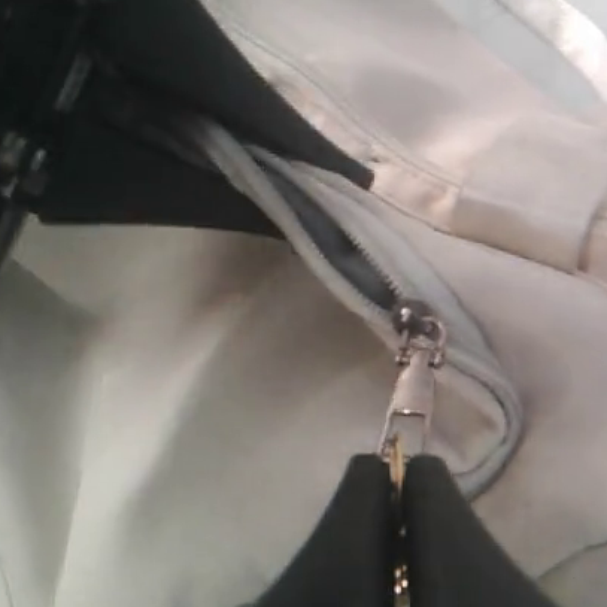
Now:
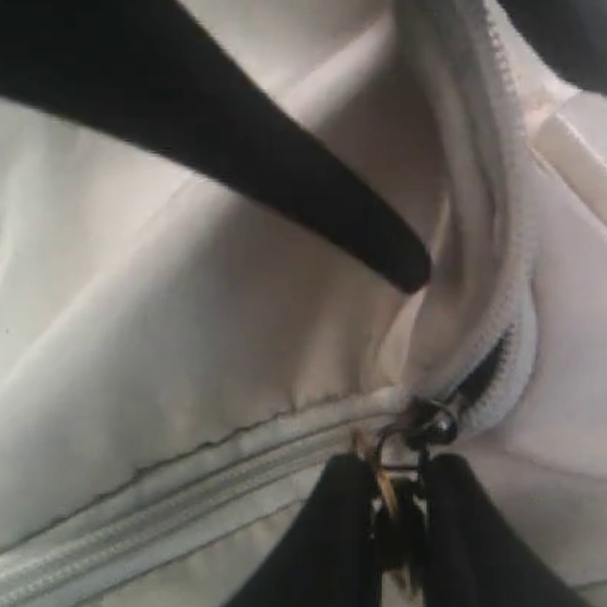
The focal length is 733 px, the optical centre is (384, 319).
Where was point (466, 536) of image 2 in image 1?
on the gripper
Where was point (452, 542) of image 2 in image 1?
on the gripper
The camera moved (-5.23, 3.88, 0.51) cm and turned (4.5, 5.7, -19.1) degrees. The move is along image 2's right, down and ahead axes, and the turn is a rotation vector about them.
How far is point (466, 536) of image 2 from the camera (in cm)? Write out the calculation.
In image 1: it moves with the camera, so can't triangulate
Estimated depth ≈ 9.1 cm
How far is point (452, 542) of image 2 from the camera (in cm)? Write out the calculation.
In image 1: it moves with the camera, so can't triangulate
Estimated depth ≈ 8.9 cm
